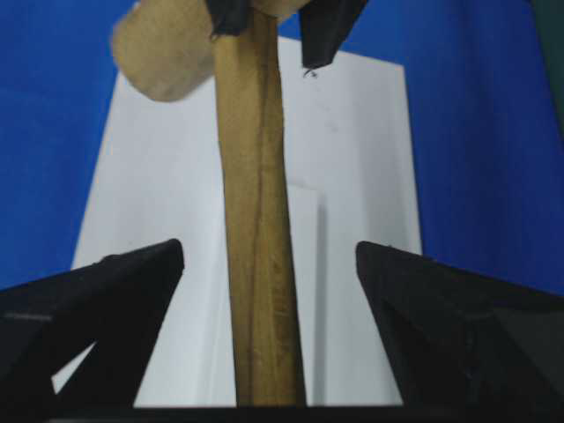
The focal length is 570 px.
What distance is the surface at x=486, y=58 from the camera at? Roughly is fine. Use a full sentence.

Looking through the camera, the surface at x=486, y=58 is about 0.53 meters away.

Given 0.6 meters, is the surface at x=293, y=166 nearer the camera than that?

yes

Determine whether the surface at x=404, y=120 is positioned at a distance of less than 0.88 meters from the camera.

yes

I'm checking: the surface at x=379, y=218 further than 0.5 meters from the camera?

no

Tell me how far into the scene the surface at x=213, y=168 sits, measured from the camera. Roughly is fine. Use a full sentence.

The distance from the camera to the surface at x=213, y=168 comes out to 0.40 meters.

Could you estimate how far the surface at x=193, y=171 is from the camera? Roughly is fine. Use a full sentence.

From the lens, the surface at x=193, y=171 is about 0.39 meters away.

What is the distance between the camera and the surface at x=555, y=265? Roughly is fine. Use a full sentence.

From the lens, the surface at x=555, y=265 is about 0.44 meters away.

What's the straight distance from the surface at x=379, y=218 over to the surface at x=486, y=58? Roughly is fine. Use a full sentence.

The surface at x=486, y=58 lies at a distance from the surface at x=379, y=218 of about 0.22 meters.

